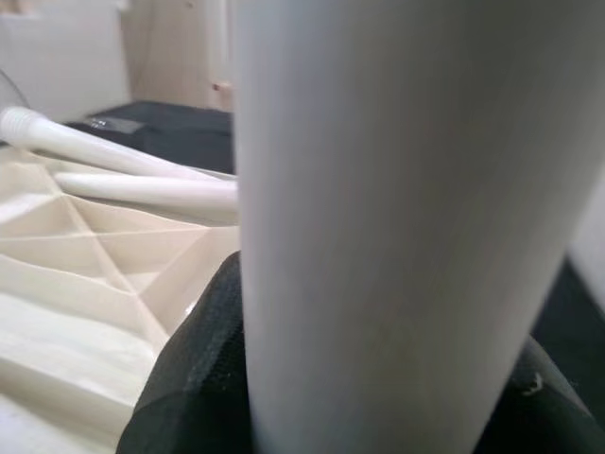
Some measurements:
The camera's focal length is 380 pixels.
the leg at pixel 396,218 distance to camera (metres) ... 0.05
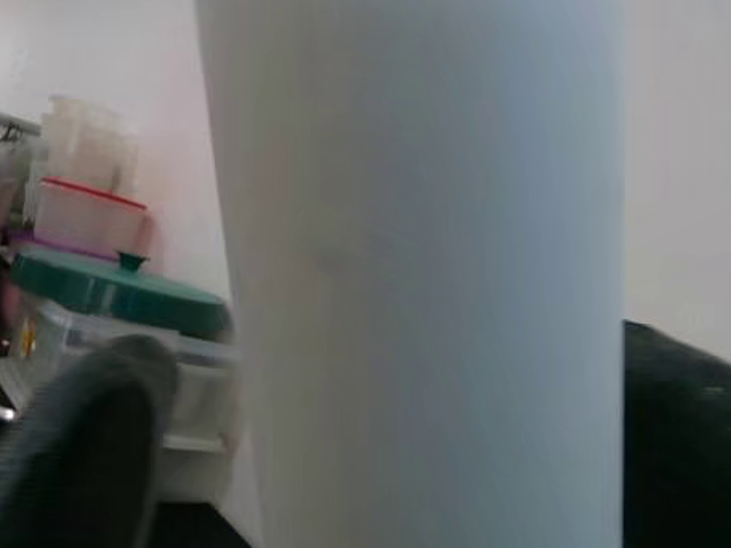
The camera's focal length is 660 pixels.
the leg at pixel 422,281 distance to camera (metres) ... 0.06
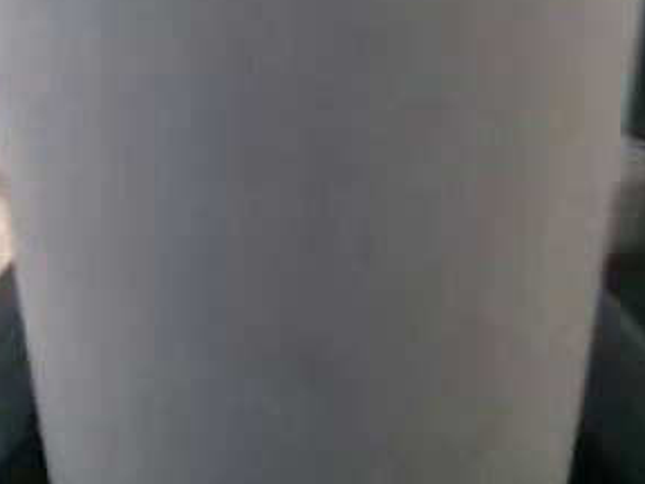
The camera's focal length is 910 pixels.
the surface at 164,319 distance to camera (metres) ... 0.05
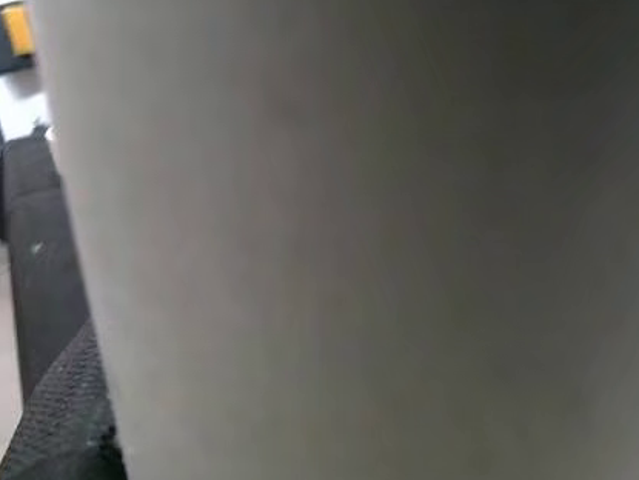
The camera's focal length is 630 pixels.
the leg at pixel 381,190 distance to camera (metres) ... 0.05
